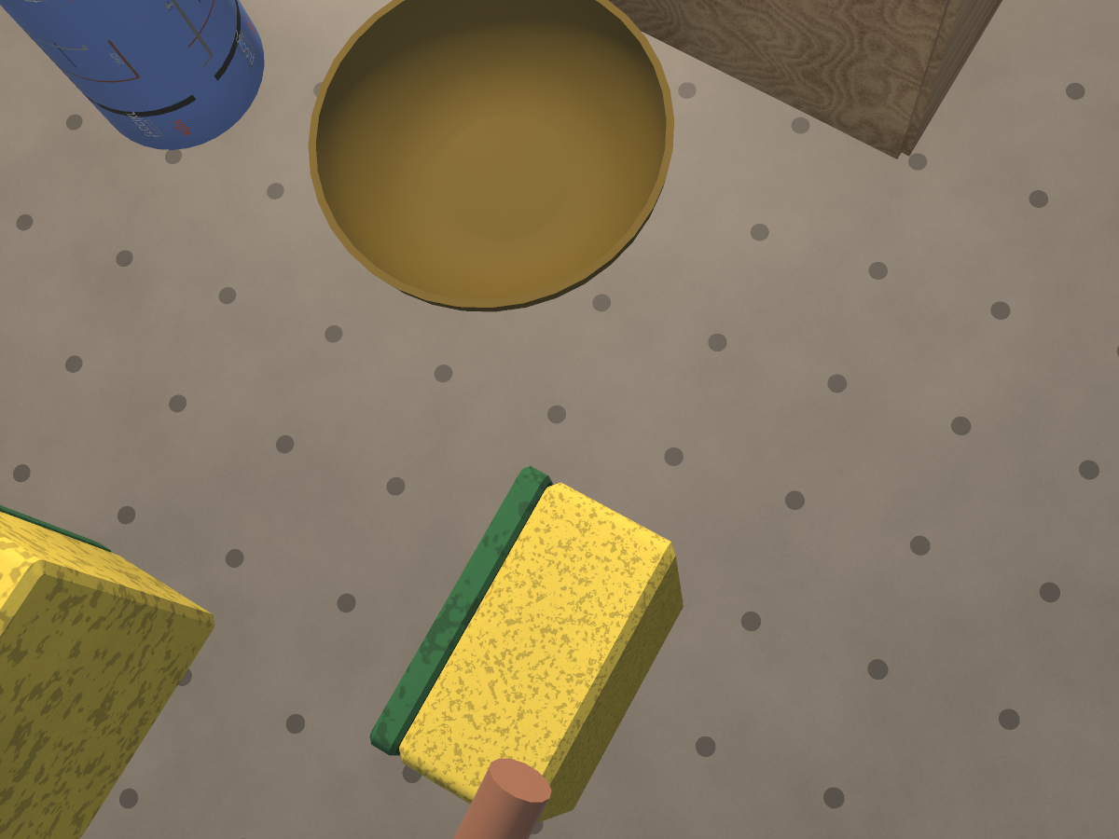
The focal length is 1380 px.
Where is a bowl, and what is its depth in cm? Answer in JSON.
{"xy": [491, 146], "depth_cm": 57.0}
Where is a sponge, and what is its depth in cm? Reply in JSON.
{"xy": [536, 645], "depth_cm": 26.3}
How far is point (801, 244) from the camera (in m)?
0.550
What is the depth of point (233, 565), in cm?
54.3
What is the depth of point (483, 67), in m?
0.572
